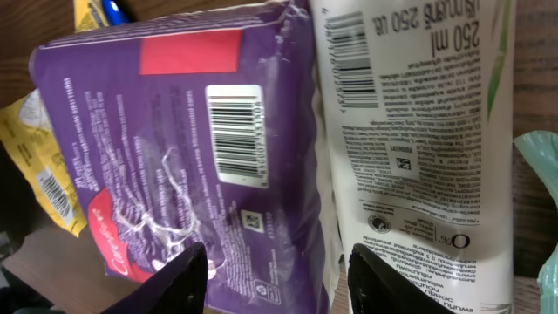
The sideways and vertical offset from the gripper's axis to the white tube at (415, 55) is 1.4 inches right and 2.5 inches up.
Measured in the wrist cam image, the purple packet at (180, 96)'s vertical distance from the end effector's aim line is 2.0 inches up.
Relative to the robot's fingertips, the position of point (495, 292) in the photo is lower.
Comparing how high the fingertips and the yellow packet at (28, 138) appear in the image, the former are lower.
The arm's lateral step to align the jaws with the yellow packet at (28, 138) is 7.4 inches left.
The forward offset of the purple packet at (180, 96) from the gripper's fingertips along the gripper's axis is 0.8 inches.
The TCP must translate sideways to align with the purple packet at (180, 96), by 1.2 inches left.
